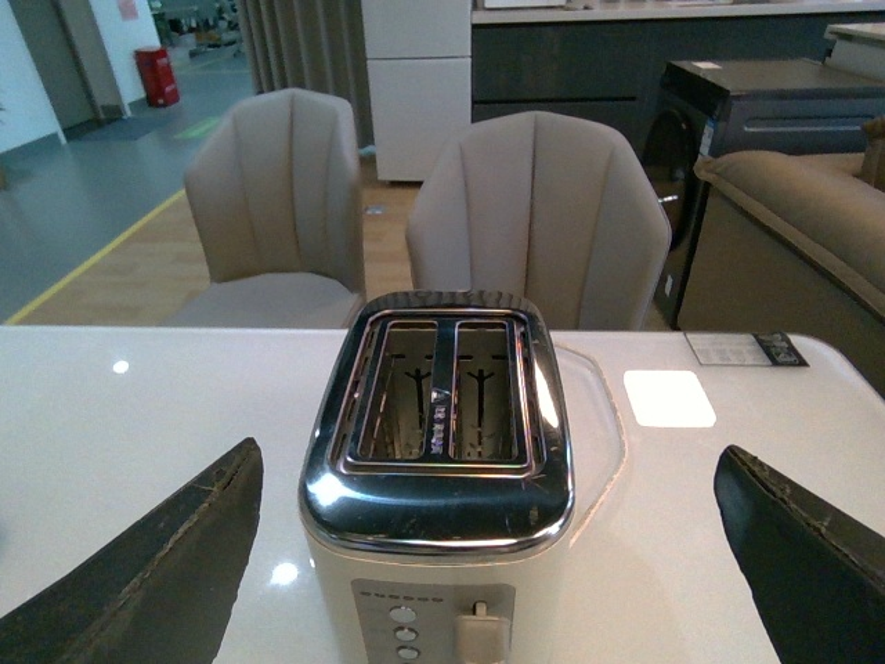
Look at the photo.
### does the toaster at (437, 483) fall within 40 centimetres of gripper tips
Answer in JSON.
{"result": true}

